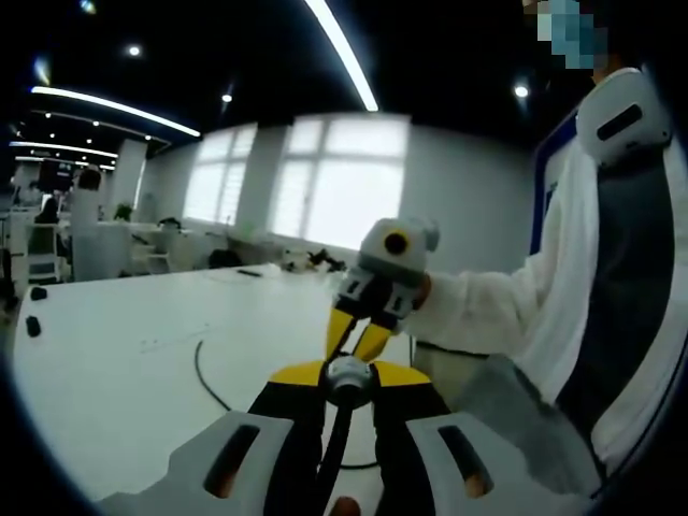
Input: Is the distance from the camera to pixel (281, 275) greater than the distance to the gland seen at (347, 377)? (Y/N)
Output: Y
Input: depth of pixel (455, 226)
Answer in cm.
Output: about 230.6cm
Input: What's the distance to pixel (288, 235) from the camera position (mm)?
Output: about 2861mm
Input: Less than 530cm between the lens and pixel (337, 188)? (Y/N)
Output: Y
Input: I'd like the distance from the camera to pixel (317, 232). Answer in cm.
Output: about 275.3cm
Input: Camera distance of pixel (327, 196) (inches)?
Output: about 106.3in
